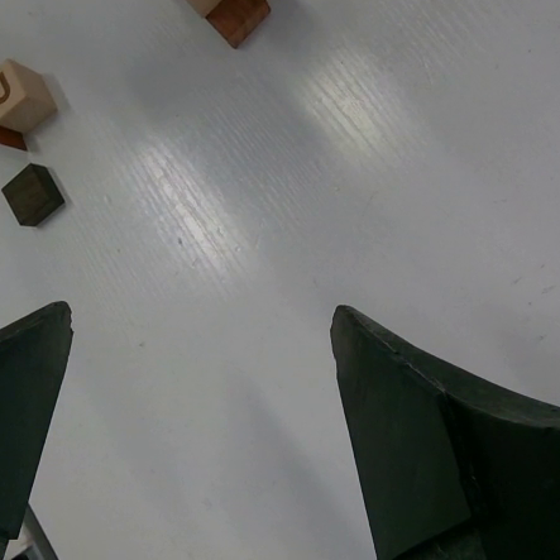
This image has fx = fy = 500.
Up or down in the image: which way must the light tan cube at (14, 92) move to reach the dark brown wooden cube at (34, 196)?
down
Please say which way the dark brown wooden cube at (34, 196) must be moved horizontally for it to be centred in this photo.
right
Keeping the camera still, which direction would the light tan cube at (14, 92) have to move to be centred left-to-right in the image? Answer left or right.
right
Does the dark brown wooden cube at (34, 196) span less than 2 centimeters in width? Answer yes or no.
no
